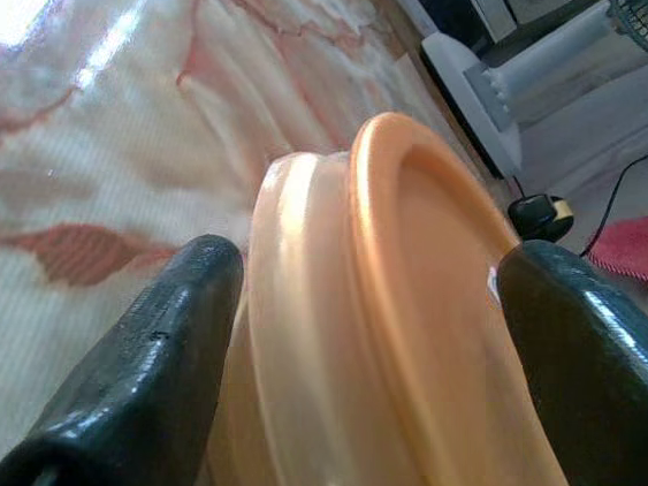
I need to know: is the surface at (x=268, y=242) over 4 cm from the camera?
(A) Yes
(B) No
A
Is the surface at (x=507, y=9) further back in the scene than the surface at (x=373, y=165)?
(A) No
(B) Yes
B
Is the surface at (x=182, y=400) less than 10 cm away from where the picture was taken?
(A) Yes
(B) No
A
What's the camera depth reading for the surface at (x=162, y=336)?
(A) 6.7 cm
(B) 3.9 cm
A
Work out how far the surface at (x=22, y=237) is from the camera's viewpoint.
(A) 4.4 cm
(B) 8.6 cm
B
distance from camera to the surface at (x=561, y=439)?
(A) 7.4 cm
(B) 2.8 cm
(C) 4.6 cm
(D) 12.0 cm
A
